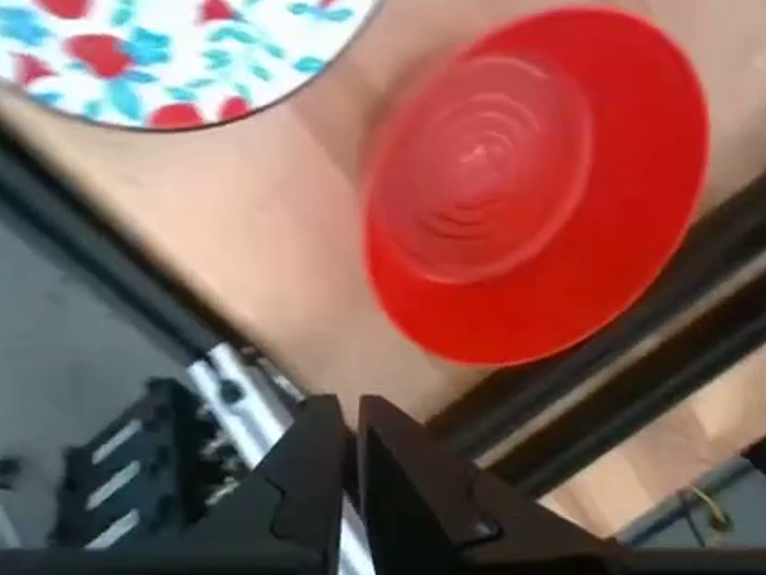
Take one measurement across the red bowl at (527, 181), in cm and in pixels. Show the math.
Real size ≈ 10.9 cm
Edges: (448, 62), (623, 308)
Size in pixels = √((623 - 448)² + (308 - 62)²) = 302 px
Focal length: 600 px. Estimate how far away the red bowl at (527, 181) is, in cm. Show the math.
Distance from the camera = focal length × real size / size in pixels = 600 × 10.9 / 302 = 21.7 cm
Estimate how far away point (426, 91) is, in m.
0.200
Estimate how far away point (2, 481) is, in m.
1.150
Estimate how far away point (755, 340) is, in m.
0.274
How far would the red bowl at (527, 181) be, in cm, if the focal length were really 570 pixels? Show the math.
Distance from the camera = focal length × real size / size in pixels = 570 × 10.9 / 302 = 20.6 cm
